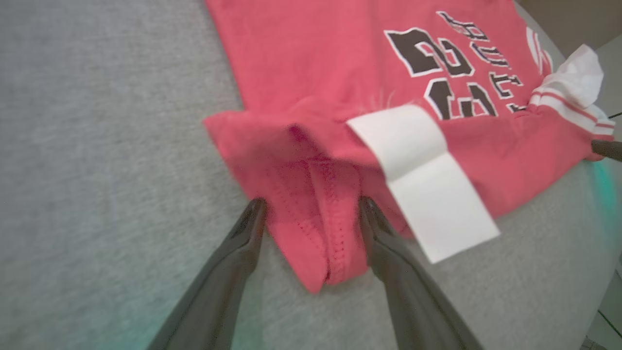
How do the spot at pixel x=297, y=271 and the spot at pixel x=515, y=168 compare, which is closer to the camera?
spot at pixel x=297, y=271
What's the distance to the spot at pixel x=164, y=197 from the camera position in millimeters? Just the number.
90
Is it more than 140mm from the camera to the spot at pixel x=115, y=170?
No.
